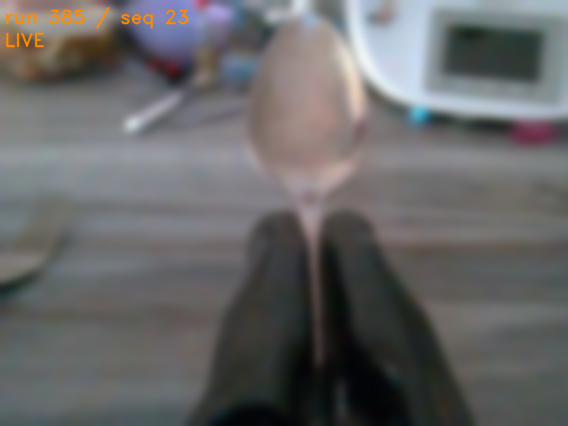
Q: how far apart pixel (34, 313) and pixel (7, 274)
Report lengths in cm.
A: 2.9 cm
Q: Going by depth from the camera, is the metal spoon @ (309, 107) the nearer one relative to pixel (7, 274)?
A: yes
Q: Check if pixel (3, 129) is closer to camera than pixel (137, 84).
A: yes
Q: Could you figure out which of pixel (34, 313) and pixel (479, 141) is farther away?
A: pixel (479, 141)
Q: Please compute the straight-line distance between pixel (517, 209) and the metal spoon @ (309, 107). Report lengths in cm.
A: 16.7 cm
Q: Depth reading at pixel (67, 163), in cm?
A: 25.0 cm
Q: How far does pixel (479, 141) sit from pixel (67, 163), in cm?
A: 31.8 cm
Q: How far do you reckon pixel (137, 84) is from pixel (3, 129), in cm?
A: 13.4 cm
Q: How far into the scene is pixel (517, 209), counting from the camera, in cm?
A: 21.4 cm
